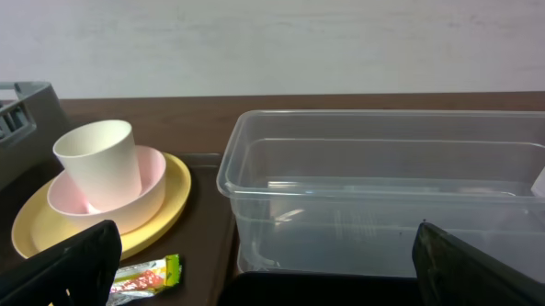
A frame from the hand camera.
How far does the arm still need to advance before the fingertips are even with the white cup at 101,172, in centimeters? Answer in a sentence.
The along-axis distance from the fingertips to the white cup at 101,172 works out to 18.4 cm.
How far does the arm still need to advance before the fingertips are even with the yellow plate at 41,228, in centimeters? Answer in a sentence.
The along-axis distance from the fingertips to the yellow plate at 41,228 works out to 17.3 cm.
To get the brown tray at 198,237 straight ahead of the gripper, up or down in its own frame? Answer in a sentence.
In the tool frame, pointing straight at the brown tray at 198,237 requires the gripper to move down.
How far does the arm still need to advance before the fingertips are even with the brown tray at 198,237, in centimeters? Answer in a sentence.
The along-axis distance from the fingertips to the brown tray at 198,237 works out to 16.3 cm.
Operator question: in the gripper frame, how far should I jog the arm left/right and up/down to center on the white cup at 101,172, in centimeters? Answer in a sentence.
The alignment correction needed for the white cup at 101,172 in the gripper frame is 16.3 cm to the left and 8.3 cm down.
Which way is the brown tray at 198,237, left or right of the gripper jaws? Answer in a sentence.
Relative to my fingers, the brown tray at 198,237 is on my left.
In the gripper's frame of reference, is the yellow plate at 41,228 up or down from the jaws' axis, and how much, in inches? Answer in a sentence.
The TCP, moving up or down in the gripper's frame to center on the yellow plate at 41,228, needs to go 5.7 in down.
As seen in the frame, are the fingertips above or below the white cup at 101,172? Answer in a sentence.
The fingertips appear below the white cup at 101,172 in the frame.
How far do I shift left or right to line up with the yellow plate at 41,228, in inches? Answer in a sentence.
The lateral shift required before the jaws line up with the yellow plate at 41,228 is 9.3 in to the left.
